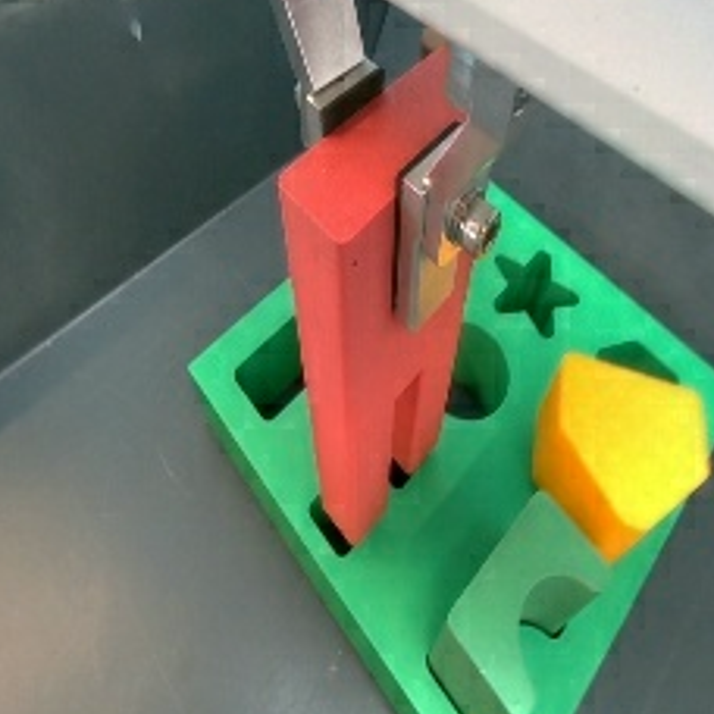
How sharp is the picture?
Somewhat soft and low-resolution
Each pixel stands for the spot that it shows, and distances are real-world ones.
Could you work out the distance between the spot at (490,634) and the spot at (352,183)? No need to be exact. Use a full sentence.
From the spot at (490,634) to the spot at (352,183) it is 0.13 m.
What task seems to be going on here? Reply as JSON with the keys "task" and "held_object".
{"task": "fitting shaped blocks into a board with matching holes", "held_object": "red block"}
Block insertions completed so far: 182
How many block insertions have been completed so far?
182 insertions
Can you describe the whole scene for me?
A metal gripper holds a tall red block over a green board with cut-out holes, including a star-shaped one. A yellow faceted block and a pale green block with a curved notch are also at the board. Everything sits on a dark grey surface with a dark wall behind it.
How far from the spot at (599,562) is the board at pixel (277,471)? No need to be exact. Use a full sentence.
In the real scene, the board at pixel (277,471) and the spot at (599,562) are separated by 0.15 m, point to point.
